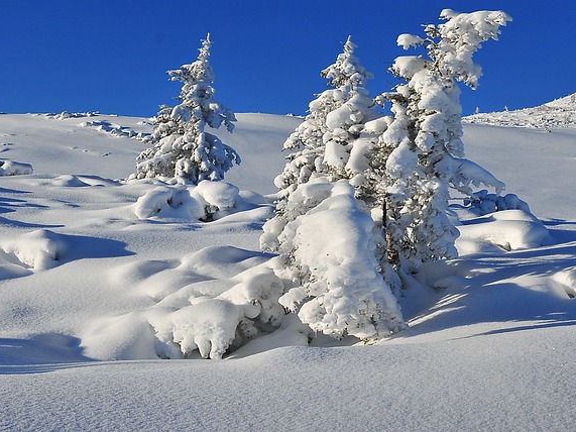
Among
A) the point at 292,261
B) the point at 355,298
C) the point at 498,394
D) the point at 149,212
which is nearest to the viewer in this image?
the point at 498,394

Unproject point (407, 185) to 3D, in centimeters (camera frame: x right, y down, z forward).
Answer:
(203, -52, 961)

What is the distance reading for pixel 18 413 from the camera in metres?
3.57

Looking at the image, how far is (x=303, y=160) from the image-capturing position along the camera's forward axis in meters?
11.1

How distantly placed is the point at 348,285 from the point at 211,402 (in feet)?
12.4

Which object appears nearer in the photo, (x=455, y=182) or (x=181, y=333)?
(x=181, y=333)

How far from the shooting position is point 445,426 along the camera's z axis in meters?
3.69

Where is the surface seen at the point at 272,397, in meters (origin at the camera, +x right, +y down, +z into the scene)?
(-0.11, 1.34, 4.15)

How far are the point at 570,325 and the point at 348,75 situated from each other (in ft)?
22.1

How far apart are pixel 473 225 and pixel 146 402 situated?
12.6 m

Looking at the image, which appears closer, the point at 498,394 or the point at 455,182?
the point at 498,394

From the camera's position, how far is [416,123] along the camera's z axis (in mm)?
9774

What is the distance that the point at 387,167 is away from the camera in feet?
30.3

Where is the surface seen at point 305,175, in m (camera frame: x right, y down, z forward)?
(0.34, -0.81, 11.16)

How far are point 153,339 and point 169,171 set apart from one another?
65.0 feet

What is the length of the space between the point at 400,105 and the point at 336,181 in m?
1.75

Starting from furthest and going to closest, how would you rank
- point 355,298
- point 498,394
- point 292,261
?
1. point 292,261
2. point 355,298
3. point 498,394

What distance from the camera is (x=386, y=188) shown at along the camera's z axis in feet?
31.5

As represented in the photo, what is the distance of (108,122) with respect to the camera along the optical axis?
65089mm

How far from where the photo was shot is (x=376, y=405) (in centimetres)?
403

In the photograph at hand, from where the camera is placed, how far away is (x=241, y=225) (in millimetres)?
16229

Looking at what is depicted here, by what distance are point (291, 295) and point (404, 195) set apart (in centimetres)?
267

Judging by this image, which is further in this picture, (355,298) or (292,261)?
(292,261)
